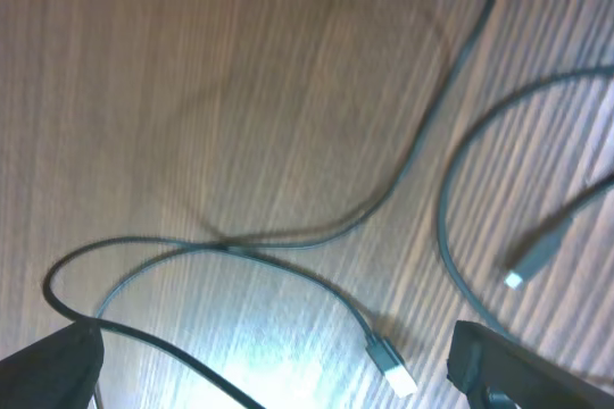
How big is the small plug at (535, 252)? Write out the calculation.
Real span ~ 4.2 cm
Edges: (505, 283), (570, 218)
Span in pixels = sqrt((570 - 505)**2 + (283 - 218)**2) = 92 px
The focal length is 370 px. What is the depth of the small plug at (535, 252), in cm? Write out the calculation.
Distance = focal length * real span / span in pixels = 370 * 4.2 / 92 = 16.9 cm
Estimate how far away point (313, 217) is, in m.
0.206
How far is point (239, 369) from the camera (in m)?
0.242
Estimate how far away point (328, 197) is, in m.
0.201
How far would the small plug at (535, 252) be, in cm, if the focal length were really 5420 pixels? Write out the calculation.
Distance = focal length * real span / span in pixels = 5420 * 4.2 / 92 = 247.4 cm
